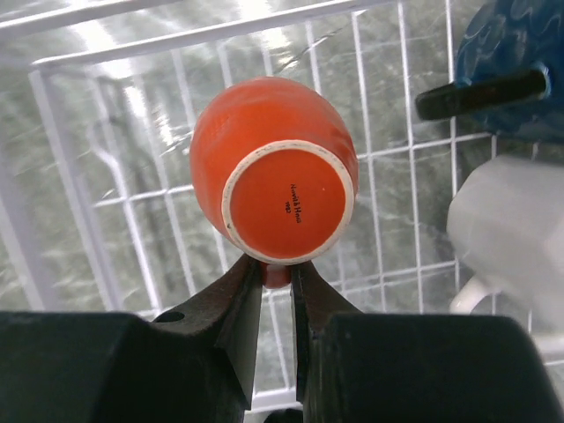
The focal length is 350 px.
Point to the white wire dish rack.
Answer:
(176, 40)

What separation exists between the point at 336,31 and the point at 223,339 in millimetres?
232

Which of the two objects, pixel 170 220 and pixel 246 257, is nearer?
pixel 246 257

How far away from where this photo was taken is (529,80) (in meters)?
0.138

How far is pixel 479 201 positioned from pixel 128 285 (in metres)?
0.272

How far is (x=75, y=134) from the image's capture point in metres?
0.257

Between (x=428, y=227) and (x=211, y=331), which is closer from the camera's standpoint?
(x=211, y=331)

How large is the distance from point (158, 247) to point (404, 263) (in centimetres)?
20.3

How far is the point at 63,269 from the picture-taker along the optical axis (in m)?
0.287

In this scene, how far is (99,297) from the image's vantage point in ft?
0.966

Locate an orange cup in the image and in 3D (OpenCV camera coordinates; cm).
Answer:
(273, 176), at (-0.4, -0.9, 9.5)

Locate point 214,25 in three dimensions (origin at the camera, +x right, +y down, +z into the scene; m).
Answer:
(-0.051, -0.128, 0.237)

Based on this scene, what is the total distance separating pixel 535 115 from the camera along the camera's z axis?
149 mm

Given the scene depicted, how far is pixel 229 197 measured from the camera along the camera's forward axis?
9.5cm

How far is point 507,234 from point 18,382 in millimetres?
192

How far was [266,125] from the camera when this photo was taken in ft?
0.320

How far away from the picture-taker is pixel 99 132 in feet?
0.843

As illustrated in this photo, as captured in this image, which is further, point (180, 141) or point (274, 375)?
point (274, 375)

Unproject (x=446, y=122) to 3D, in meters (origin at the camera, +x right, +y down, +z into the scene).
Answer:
(0.117, -0.064, 0.254)
